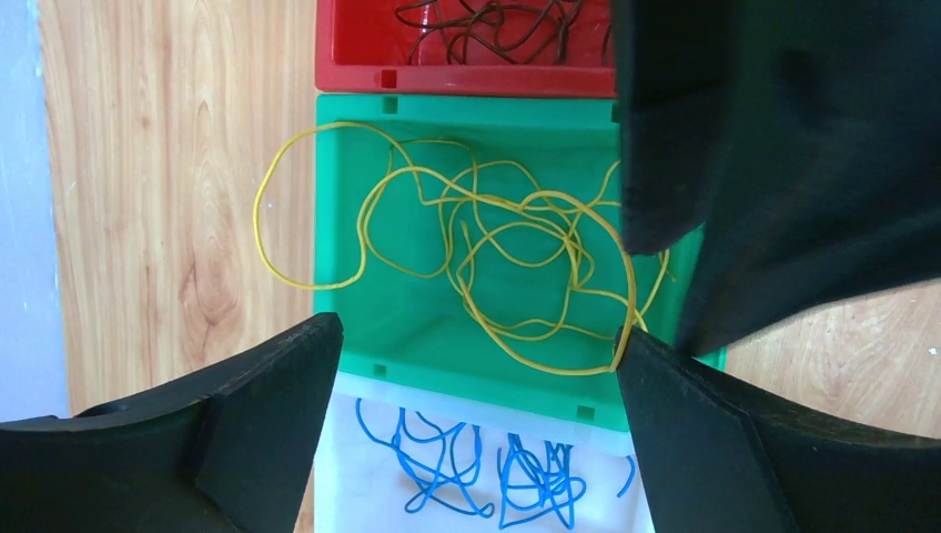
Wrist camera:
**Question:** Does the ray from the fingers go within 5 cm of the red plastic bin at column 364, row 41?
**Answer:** No

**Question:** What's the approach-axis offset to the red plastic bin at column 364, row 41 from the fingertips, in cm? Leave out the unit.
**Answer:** 12.6

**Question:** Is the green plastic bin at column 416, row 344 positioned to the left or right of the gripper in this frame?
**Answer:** left

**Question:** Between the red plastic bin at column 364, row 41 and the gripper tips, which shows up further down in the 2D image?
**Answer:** The gripper tips

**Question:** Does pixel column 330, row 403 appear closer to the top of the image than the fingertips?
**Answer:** No

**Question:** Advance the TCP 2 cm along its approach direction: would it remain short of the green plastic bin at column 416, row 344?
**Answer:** Yes

